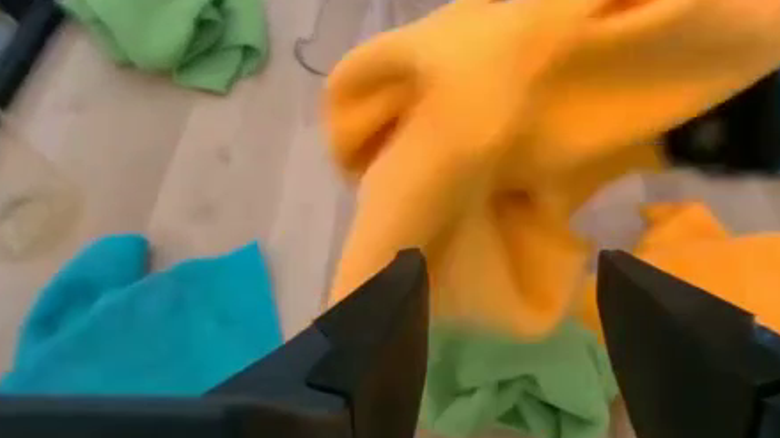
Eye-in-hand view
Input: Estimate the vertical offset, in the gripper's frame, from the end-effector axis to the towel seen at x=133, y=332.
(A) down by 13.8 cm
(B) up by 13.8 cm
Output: A
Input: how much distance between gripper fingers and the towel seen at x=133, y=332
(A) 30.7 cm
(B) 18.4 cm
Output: A
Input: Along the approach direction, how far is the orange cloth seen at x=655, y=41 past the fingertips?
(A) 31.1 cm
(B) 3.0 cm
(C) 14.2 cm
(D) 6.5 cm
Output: D
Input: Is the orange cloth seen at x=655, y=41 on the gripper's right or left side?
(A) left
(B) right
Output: B
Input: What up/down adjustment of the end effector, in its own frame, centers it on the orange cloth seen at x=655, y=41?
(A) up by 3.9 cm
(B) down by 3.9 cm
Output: A
